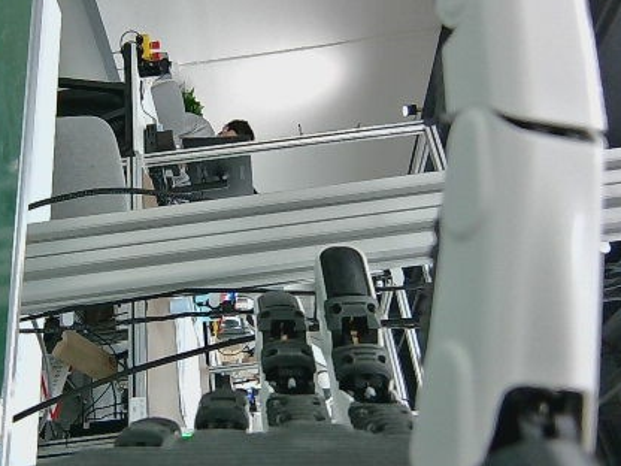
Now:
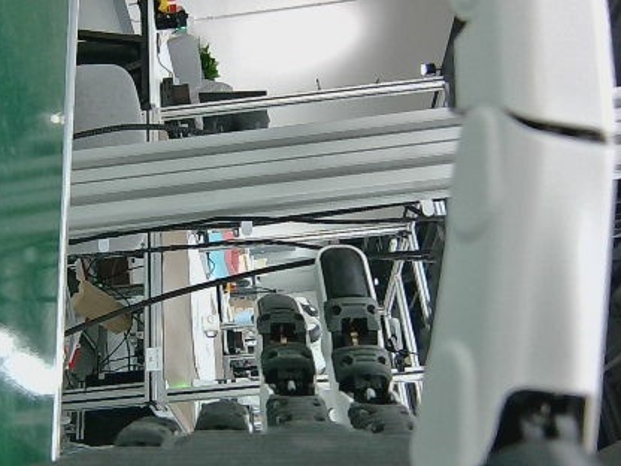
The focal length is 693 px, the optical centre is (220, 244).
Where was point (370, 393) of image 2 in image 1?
on the gripper
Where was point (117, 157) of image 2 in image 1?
[83, 228]
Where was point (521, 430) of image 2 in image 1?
on the gripper
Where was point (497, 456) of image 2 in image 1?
on the gripper
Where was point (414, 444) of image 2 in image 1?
on the gripper
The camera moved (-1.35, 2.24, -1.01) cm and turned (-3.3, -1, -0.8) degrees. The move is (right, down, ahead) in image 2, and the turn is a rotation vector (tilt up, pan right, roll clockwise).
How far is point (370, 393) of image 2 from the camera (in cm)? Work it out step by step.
Same point in image 1: it moves with the camera, so can't triangulate
Depth ≈ 21.8 cm
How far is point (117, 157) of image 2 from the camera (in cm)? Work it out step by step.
Same point in image 1: (83, 228)
Lens distortion: small
Corrected for the turn = (83, 228) rotated by (3.3, 1, 0.8) degrees = (96, 186)
Disparity in y = 186 − 157 = 29 px
Pixels from centre = 186 − 244 = -58 px
Depth = (focal length × move down − pixels from centre × move ahead) / disparity = (693 × 2.24 − (-58) × (-1.01)) / 29 = (1552.32 − 58.58) / 29 = 1493.74 / 29 = 51.5 cm
